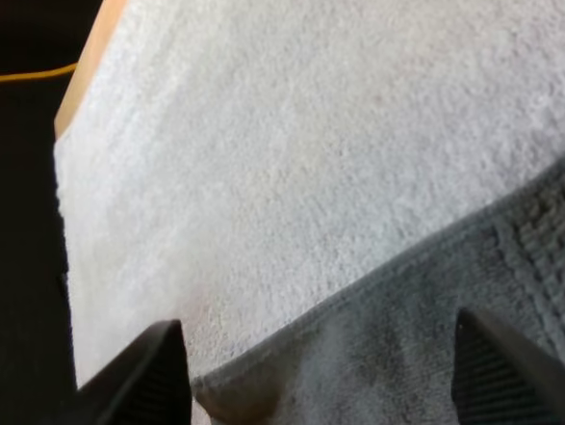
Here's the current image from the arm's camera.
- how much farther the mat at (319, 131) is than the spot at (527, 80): 8.6cm
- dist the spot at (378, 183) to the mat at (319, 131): 4.7cm
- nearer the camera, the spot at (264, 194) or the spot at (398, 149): The spot at (398, 149)
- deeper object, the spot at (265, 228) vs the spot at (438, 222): The spot at (265, 228)
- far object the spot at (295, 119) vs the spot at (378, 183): The spot at (295, 119)
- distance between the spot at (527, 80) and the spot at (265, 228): 15.6cm
